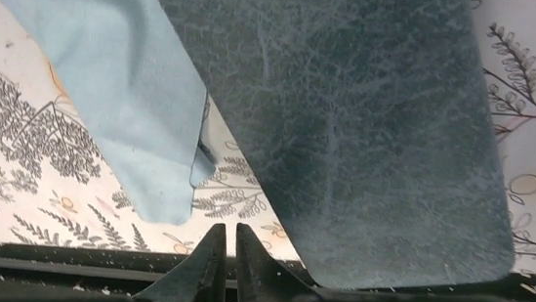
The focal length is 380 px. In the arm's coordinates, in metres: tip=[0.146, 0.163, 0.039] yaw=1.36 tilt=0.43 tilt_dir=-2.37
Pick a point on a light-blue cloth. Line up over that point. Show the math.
Light-blue cloth: at (85, 1)
Spot straight below the gripper: (253, 190)
Gap right in the image ~ -0.066 m
Gap up in the image ~ 0.076 m
Image right, in the arm's axes = (cos(yaw), sin(yaw)) = (cos(1.36), sin(1.36)) = (0.209, 0.978)
Image up, in the arm's axes = (-sin(yaw), cos(yaw)) = (-0.978, 0.209)
Move = gap right * image right + gap up * image up = -0.066 * (0.209, 0.978) + 0.076 * (-0.978, 0.209) = (-0.088, -0.049) m
Target = tip + move = (0.146, 0.163) + (-0.088, -0.049) = (0.058, 0.114) m
Distance to move = sqrt((-0.088)**2 + (-0.049)**2) = 0.101 m
Lined up to begin with (within 0.02 m)? 0.101 >= 0.02, so no
